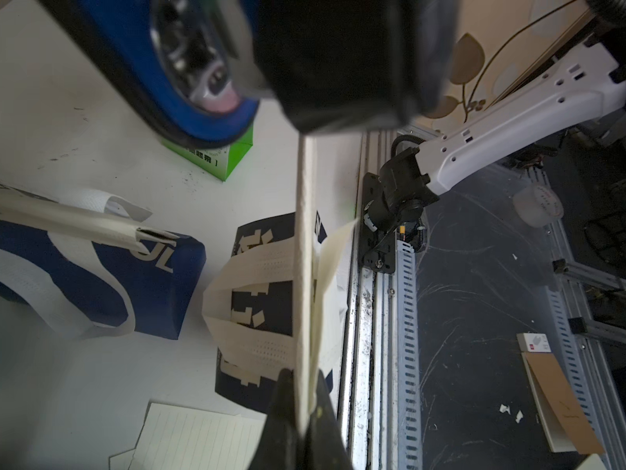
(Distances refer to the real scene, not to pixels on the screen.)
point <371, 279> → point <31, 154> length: 55.1 cm
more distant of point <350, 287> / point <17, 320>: point <350, 287>
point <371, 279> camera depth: 46.3 cm
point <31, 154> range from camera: 36.1 cm
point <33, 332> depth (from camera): 28.9 cm
